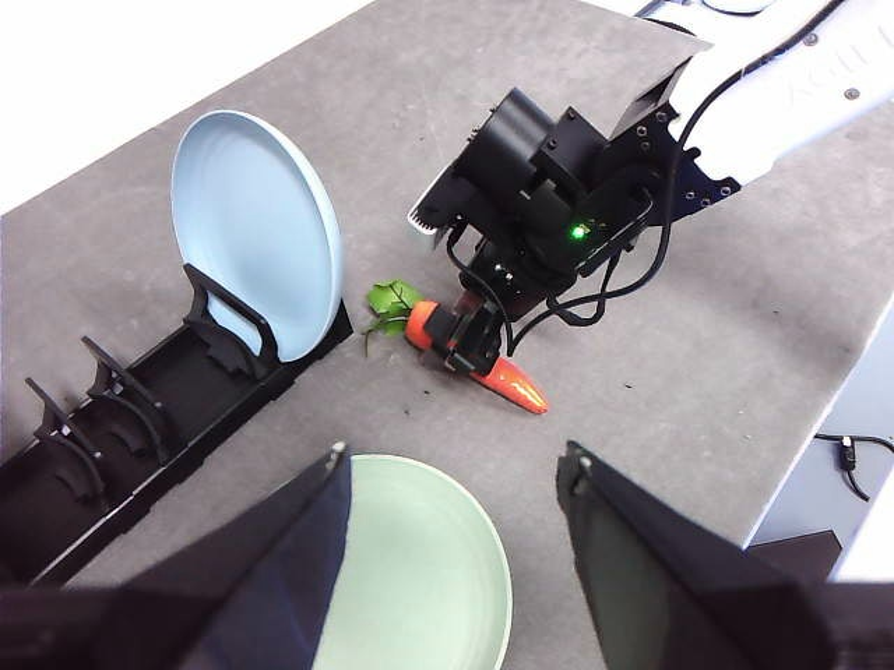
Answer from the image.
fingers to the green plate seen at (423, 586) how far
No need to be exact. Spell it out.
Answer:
Thirty-two centimetres
